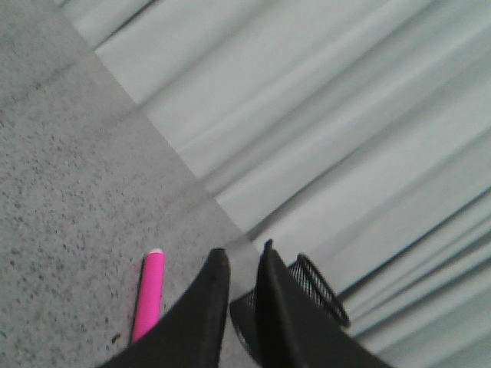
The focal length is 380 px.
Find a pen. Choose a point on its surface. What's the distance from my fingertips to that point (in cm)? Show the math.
Where the fingertips would meet: at (244, 276), depth ≈ 11.6 cm
Pen: at (149, 295), depth ≈ 27.1 cm
Forward = object depth − fingertip depth = 27.1 − 11.6 = 15.5 cm
Right of the fingertips ≈ -6.8 cm
Down from the fingertips ≈ 5.7 cm
Total distance = √(forward² + right² + down²) = √(15.5² + (-6.8)² + 5.7²) = 17.9 cm
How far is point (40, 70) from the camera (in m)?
0.38
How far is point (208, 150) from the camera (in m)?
0.62
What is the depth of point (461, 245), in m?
0.71
